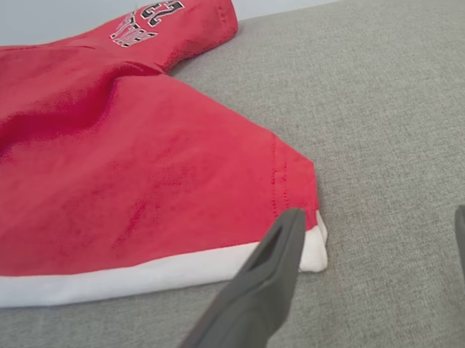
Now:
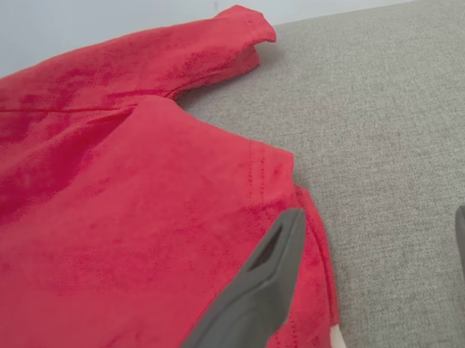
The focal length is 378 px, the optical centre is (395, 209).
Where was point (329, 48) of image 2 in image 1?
[242, 49]
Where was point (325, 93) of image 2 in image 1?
[232, 91]
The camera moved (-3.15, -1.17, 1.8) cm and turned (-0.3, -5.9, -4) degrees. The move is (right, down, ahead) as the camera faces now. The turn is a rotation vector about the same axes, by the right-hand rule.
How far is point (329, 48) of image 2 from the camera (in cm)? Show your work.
Same point in image 1: (242, 49)
Lens distortion: small
Corrected for the turn = (242, 49) rotated by (0.3, 5.9, 4) degrees = (296, 43)
Disparity in x = 296 - 329 = -33 px
Pixels from centre = 296 - 395 = -99 px
Depth = (focal length · move right - pixels from centre · move ahead) / disparity = (378 · (-3.15) - (-99) · 1.8) / (-33) = (-1190.7 - (-178.2)) / (-33) = -1012.5 / (-33) = 30.7 cm
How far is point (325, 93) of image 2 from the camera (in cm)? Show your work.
Same point in image 1: (232, 91)
Lens distortion: small
Corrected for the turn = (232, 91) rotated by (0.3, 5.9, 4) degrees = (284, 84)
Disparity in x = 284 - 325 = -41 px
Pixels from centre = 284 - 395 = -111 px
Depth = (focal length · move right - pixels from centre · move ahead) / disparity = (378 · (-3.15) - (-111) · 1.8) / (-41) = (-1190.7 - (-199.8)) / (-41) = -990.9 / (-41) = 24.2 cm
